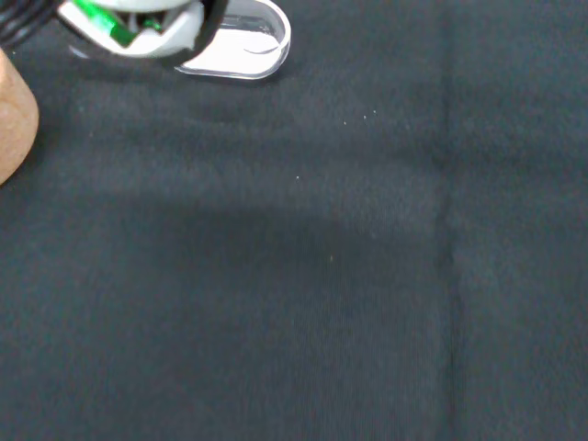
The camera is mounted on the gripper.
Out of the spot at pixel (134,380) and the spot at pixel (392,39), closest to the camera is the spot at pixel (134,380).
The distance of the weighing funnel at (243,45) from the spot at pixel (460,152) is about 0.105 m.
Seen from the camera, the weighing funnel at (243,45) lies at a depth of 0.248 m.
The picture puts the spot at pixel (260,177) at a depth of 0.222 m.
